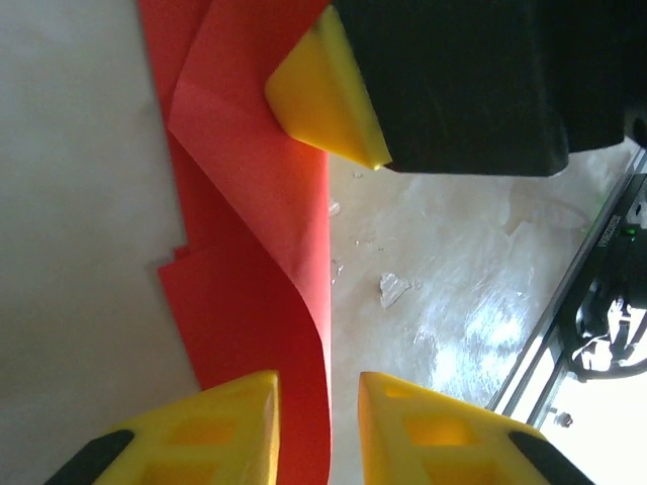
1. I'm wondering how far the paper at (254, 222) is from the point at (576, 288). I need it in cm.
approx. 25.5 cm
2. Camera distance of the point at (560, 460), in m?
approx. 0.057 m
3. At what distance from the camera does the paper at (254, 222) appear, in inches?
approx. 4.2 in
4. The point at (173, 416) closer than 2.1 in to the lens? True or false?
false
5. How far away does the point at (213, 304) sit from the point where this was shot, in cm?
approx. 10.4 cm
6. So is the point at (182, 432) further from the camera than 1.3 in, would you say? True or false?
true
